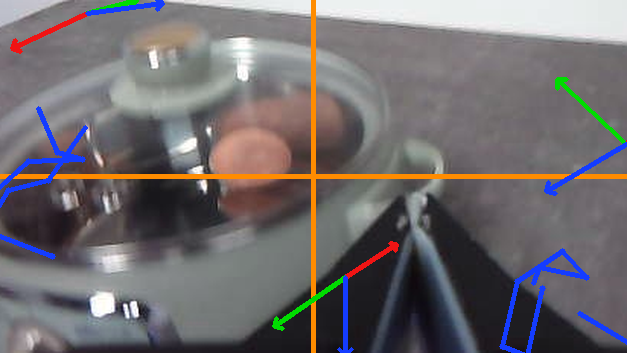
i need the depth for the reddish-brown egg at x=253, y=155 49.9 centimeters.
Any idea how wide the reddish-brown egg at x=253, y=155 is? 5.8 centimeters.
